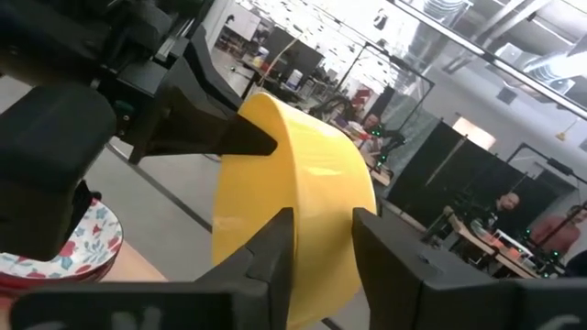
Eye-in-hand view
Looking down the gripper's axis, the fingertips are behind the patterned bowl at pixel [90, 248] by 6.9 inches.
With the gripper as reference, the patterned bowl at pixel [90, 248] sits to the left.
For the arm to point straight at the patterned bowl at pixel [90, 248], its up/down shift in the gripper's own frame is 5.6 inches down.
